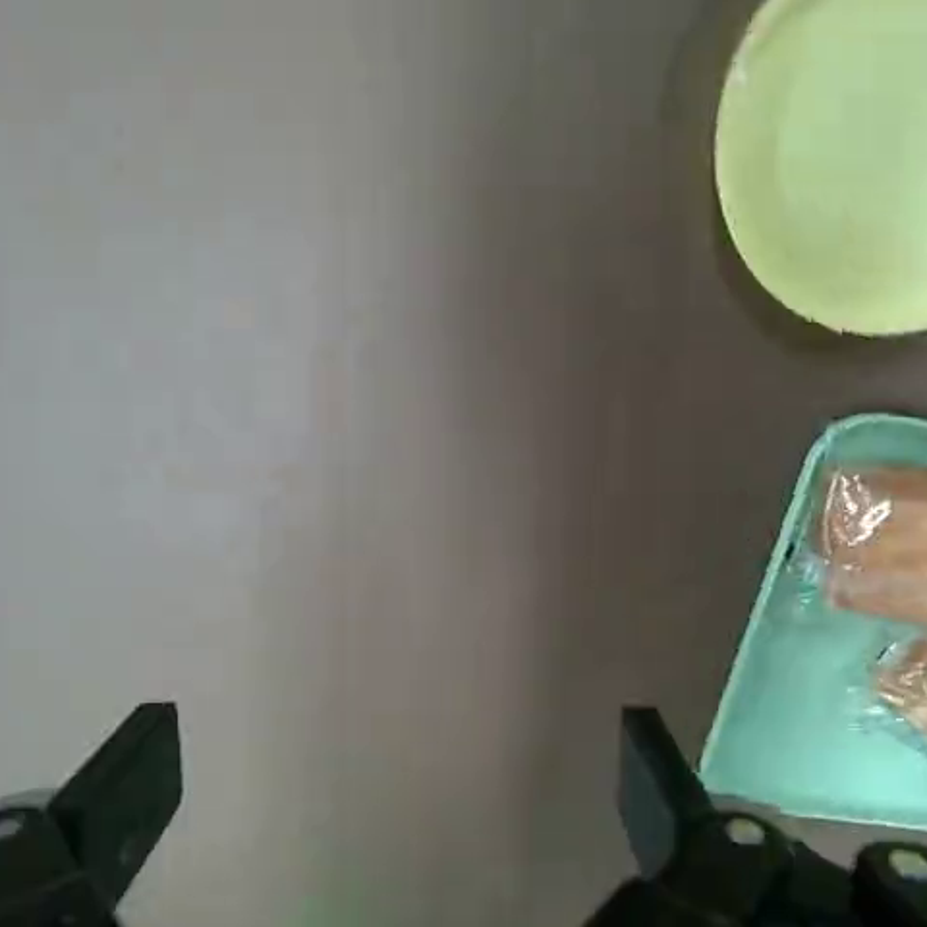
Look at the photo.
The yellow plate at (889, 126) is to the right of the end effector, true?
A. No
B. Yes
B
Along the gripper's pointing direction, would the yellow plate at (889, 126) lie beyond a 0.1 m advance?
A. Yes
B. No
A
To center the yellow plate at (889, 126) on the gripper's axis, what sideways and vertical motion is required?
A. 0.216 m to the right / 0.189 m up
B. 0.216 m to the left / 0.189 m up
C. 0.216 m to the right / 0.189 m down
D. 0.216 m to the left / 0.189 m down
A
